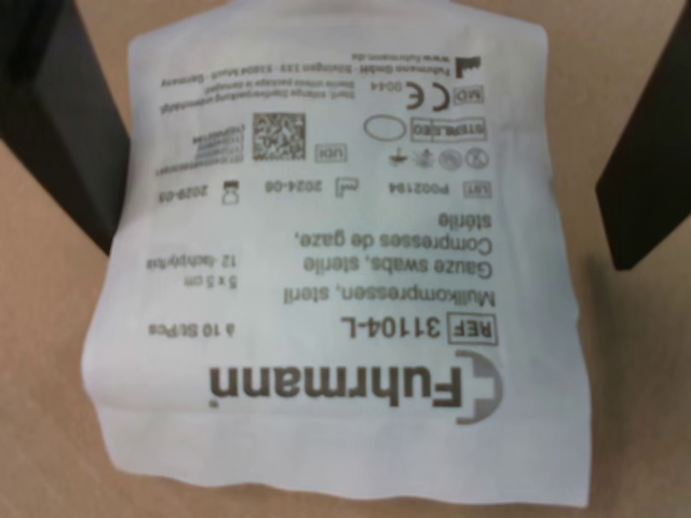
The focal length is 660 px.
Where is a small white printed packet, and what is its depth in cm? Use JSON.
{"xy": [346, 280], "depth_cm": 9.5}
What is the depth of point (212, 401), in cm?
9.4
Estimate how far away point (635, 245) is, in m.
0.110
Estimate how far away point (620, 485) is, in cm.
11.5
